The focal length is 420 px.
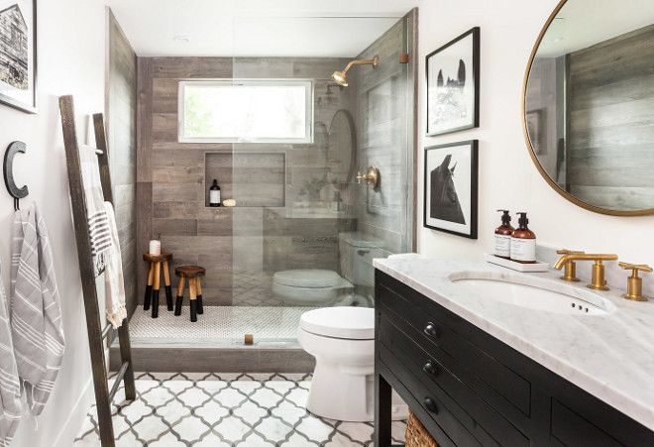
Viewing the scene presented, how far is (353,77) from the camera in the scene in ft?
8.63

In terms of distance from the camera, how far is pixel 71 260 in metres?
1.97

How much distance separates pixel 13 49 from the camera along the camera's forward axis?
4.37 ft

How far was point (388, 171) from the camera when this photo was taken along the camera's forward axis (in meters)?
2.67

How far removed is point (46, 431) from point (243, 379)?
1112 mm

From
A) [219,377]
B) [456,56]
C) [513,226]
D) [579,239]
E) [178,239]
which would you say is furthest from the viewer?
[178,239]

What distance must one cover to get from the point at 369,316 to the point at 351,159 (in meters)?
0.99

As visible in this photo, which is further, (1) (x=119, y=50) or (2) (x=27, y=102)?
(1) (x=119, y=50)

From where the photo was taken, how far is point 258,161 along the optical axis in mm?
2641

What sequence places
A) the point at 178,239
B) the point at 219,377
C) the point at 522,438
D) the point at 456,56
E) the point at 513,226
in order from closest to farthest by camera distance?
the point at 522,438 < the point at 513,226 < the point at 456,56 < the point at 219,377 < the point at 178,239

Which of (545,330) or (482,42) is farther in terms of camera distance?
(482,42)

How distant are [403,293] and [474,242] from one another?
0.74 metres

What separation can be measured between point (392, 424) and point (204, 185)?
252cm

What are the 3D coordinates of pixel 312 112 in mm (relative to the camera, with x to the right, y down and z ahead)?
(-89, -689, 2611)

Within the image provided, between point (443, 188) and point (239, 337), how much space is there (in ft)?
5.16

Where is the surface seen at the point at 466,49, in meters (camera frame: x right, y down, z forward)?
(0.67, -0.84, 2.03)

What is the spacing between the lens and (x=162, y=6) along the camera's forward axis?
2609 millimetres

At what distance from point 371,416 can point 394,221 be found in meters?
1.16

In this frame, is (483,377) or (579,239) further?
(579,239)

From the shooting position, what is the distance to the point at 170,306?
359cm

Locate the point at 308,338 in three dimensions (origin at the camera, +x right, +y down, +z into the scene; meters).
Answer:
(-0.09, 0.58, 2.12)

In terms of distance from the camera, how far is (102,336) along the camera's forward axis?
6.14ft

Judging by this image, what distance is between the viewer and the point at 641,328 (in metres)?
0.90
